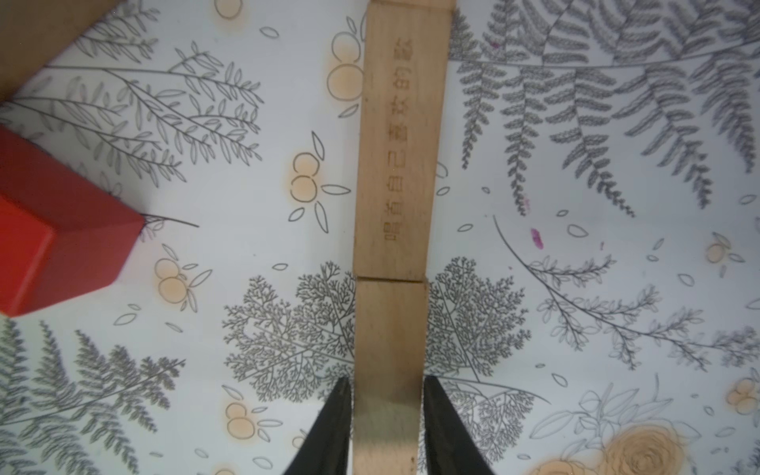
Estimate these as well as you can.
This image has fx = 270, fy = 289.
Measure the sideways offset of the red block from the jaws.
Maybe 87 millimetres to the left.

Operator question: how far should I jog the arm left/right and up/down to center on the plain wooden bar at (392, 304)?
Needs 2 millimetres to the right and 31 millimetres up to point at the plain wooden bar at (392, 304).

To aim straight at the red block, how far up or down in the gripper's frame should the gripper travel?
Offset is 57 millimetres up.

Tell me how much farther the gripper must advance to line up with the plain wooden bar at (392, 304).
7 millimetres.

